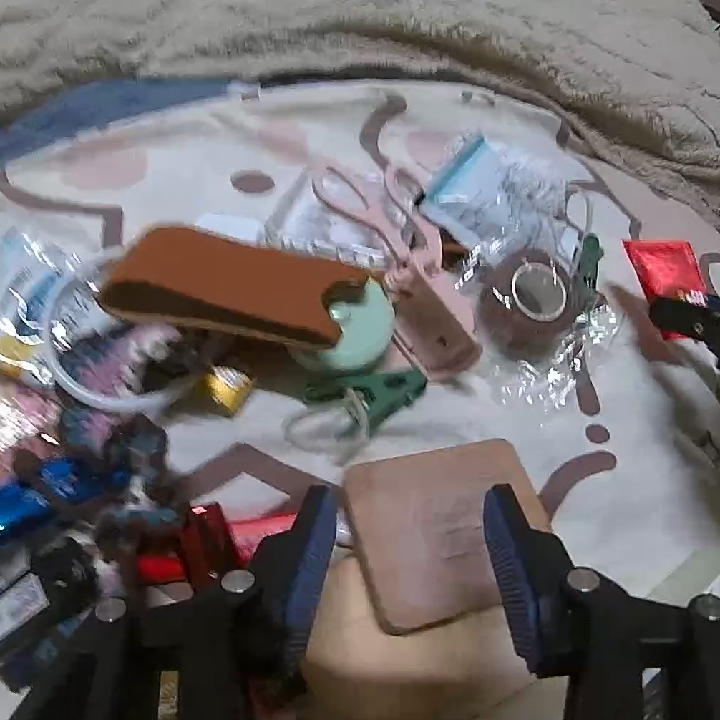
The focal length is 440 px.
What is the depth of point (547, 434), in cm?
20.3
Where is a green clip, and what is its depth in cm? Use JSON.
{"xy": [383, 393], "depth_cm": 18.2}
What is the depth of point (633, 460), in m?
0.207
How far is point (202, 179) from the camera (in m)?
0.220
